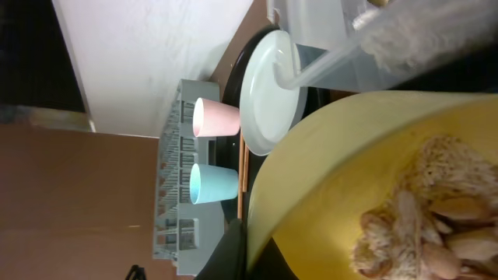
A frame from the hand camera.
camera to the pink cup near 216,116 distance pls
47.8 cm
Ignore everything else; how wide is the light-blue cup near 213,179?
6.4 cm
